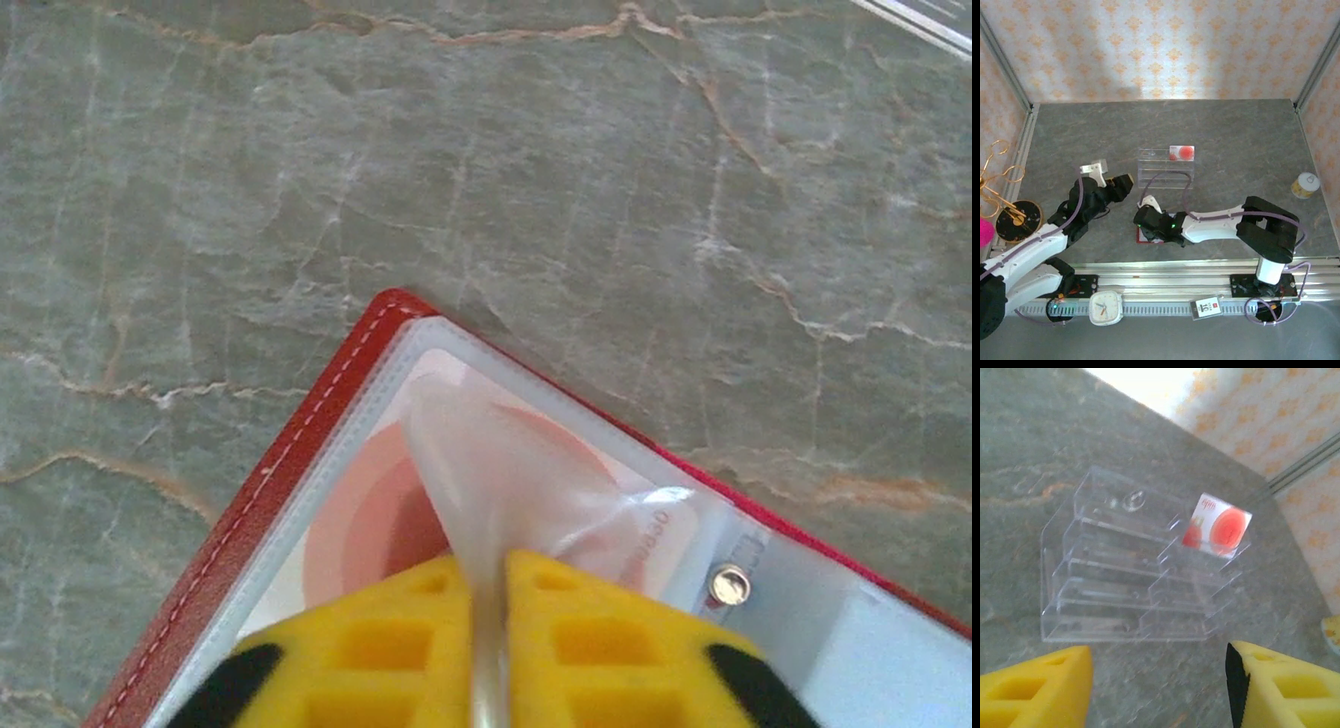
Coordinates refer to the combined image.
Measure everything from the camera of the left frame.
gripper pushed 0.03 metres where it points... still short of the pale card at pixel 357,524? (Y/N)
N
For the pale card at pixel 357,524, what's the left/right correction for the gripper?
24 millimetres to the left
